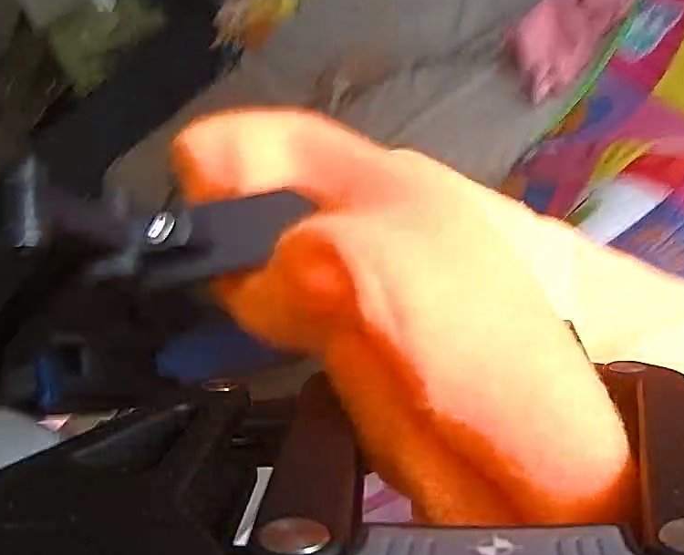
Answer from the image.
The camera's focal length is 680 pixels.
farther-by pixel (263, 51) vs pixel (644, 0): 1.55 meters
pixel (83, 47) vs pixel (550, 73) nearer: Pixel (550, 73)
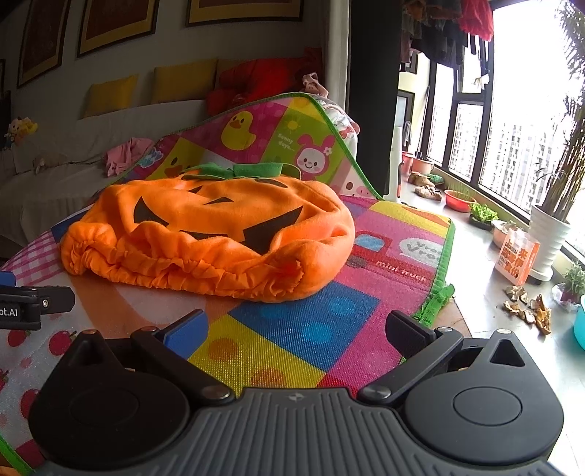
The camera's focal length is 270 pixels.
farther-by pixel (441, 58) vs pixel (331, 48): 0.90 meters
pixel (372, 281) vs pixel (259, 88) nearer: Pixel (372, 281)
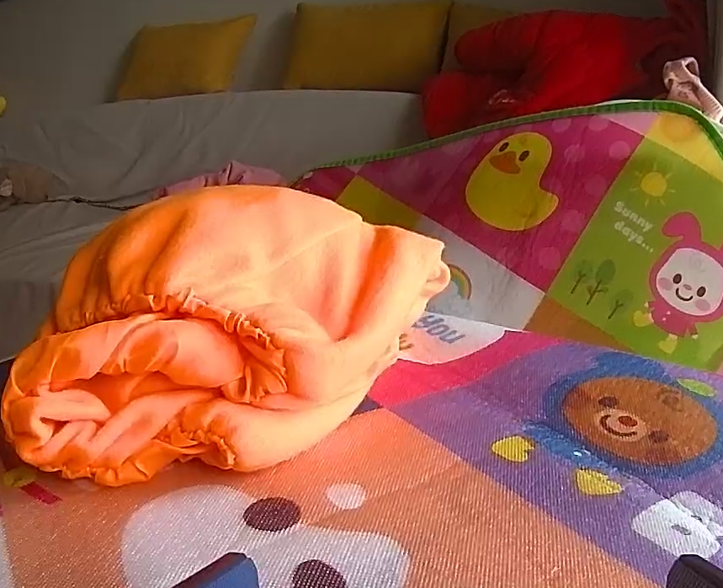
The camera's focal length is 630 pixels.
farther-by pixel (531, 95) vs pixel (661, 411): 0.73 meters
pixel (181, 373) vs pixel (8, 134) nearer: Pixel (181, 373)
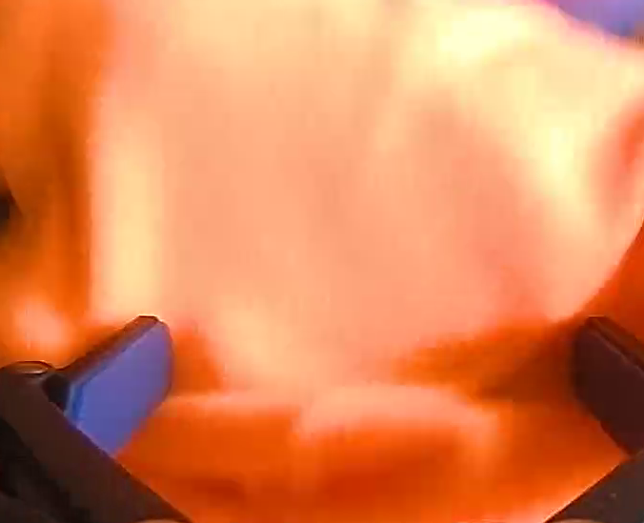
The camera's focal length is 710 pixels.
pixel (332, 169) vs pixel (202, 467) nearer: Pixel (202, 467)
